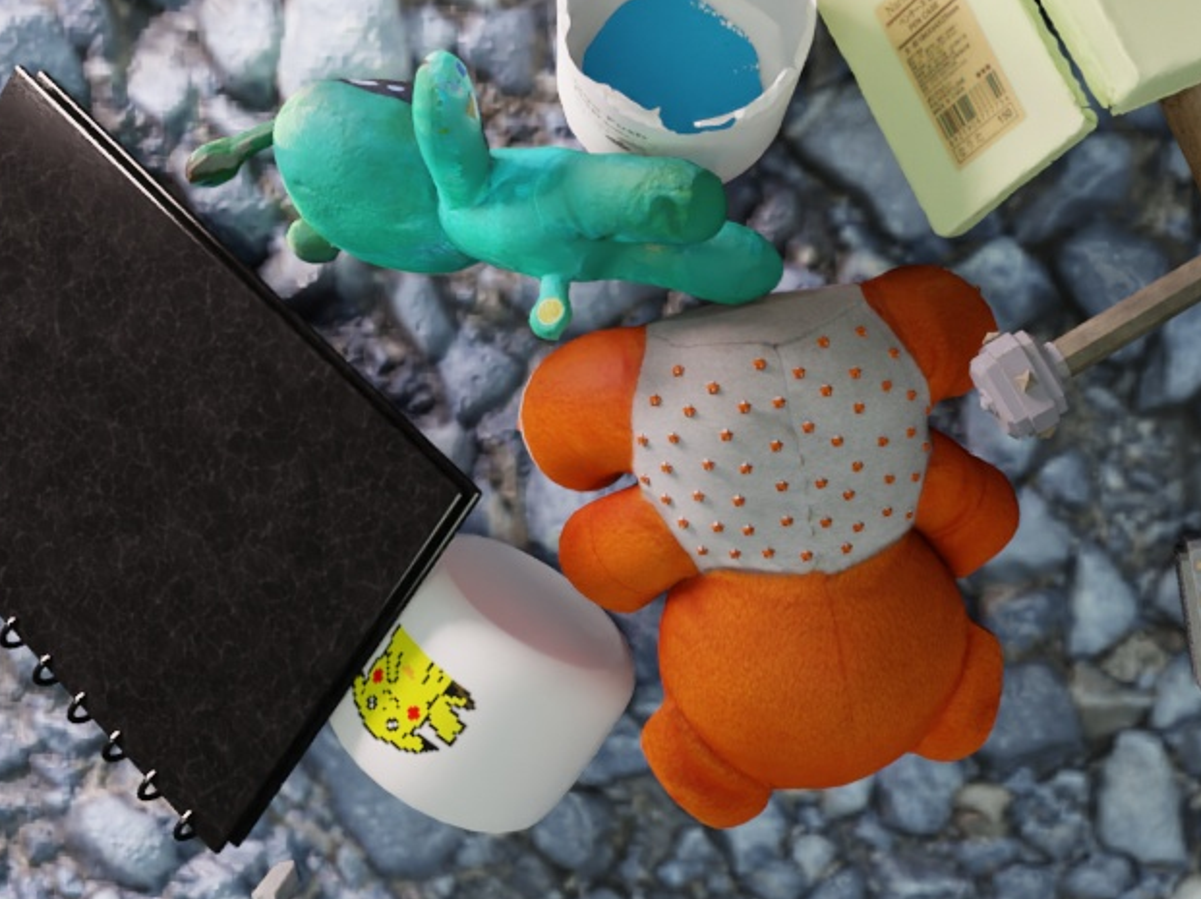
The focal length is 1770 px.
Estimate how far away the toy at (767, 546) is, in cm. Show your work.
Edge pixels: (711, 308), (853, 784)
Physical size ≈ 16.7 cm
Size in the image = √((853 - 711)² + (784 - 308)²) = 497 px
Depth = focal length · physical size / size in the image = 1770 · 16.7 / 497 = 59.5 cm
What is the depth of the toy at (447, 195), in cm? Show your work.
Edge pixels: (246, 131), (763, 297)
Physical size ≈ 17.0 cm
Size in the image = √((763 - 246)² + (297 - 131)²) = 543 px
Depth = focal length · physical size / size in the image = 1770 · 17.0 / 543 = 55.4 cm
